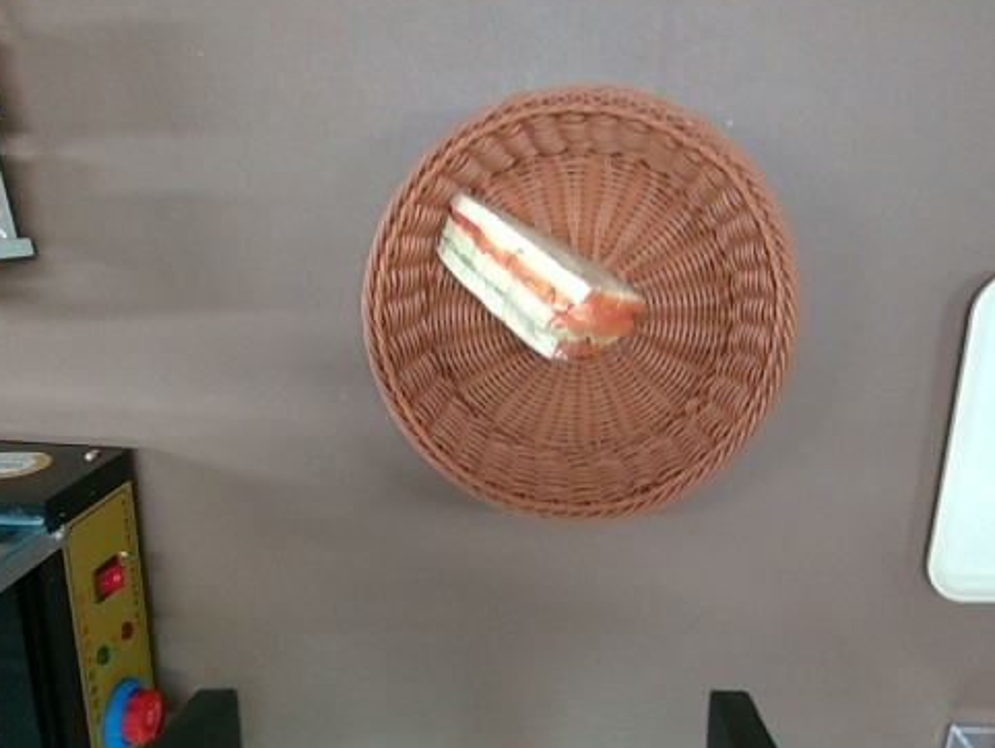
the sandwich seen at [537, 282] horizontal side vs hand	right
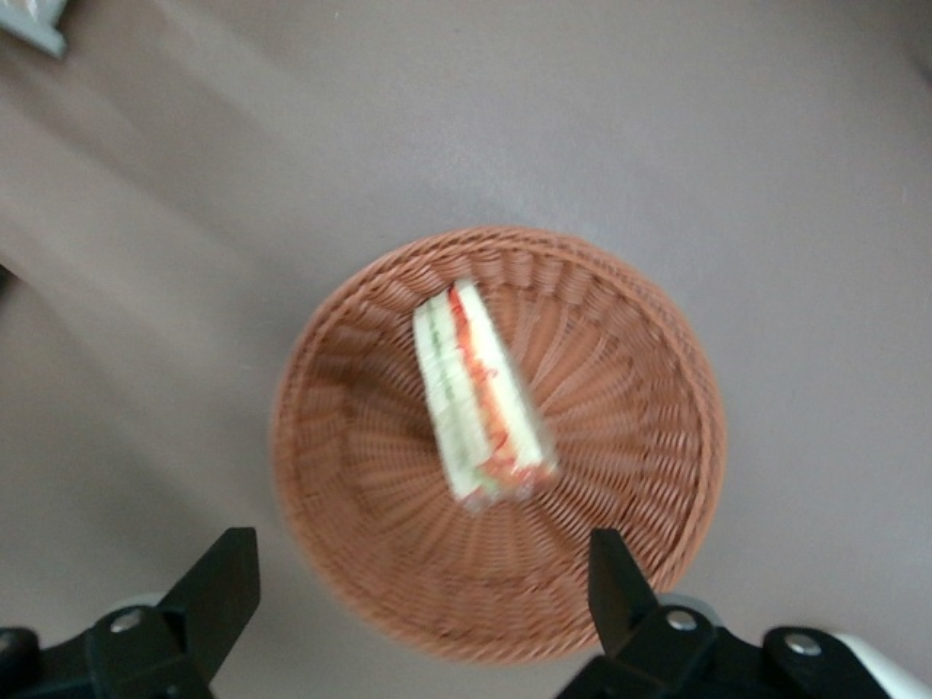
the sandwich seen at [478, 395] horizontal side vs hand	right
